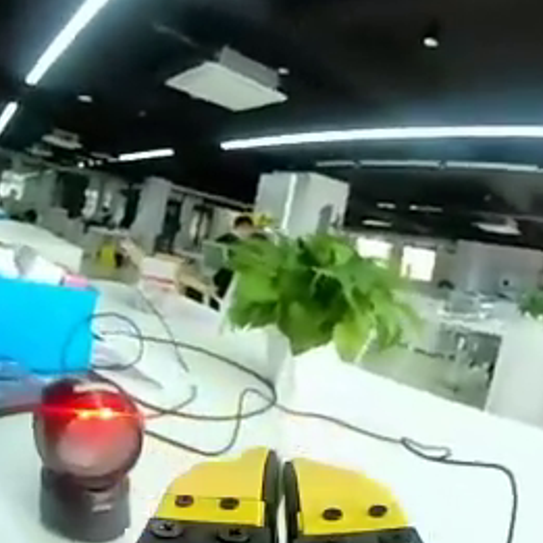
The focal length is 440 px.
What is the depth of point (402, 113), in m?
4.110
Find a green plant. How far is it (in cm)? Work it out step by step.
Position in the image: (317, 292)
Opposite edges: (323, 229), (323, 346)
Apparent size = 346 - 229 = 117 px
Actual size ~ 20.5 cm
Depth = focal length * actual size / apparent size = 440 * 20.5 / 117 = 77.1 cm
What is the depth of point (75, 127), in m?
5.434
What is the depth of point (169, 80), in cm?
416.8
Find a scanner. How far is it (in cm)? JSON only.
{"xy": [86, 454], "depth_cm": 27.6}
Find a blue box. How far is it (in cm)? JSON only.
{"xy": [17, 321], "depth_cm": 52.9}
